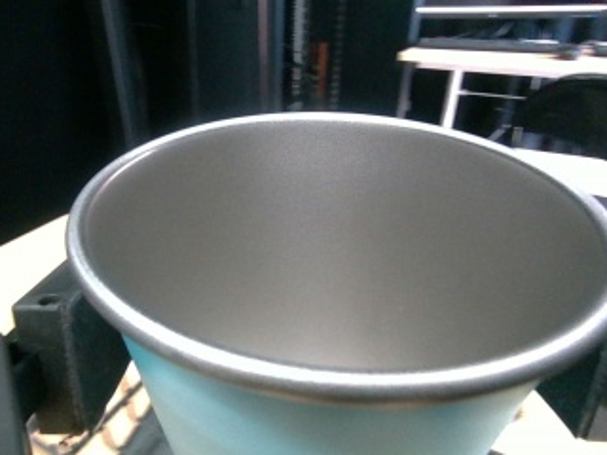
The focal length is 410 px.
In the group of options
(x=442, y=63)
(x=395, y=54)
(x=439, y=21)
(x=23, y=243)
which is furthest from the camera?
(x=395, y=54)

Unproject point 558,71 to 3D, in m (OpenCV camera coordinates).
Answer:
(0.631, -0.389, 1.072)

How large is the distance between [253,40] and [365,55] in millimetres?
789

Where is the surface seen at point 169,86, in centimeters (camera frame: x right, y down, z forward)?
(-45.7, -48.2, 137.0)

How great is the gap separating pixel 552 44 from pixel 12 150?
1609 mm

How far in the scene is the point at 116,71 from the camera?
1287 mm

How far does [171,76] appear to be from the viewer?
1.350 metres

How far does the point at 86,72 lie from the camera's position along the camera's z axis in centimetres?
130.8

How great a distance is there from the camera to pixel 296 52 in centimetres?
197.9

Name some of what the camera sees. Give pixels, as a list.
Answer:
- cup [342,285]

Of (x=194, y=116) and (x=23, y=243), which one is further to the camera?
(x=194, y=116)

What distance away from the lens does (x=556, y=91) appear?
0.797 meters

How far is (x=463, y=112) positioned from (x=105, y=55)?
4.533 ft

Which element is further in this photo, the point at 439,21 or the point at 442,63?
the point at 439,21

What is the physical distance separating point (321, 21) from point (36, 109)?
1.288 m

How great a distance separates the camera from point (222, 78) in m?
1.335

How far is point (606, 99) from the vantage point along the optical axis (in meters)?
0.764

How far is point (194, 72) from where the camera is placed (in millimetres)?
1317
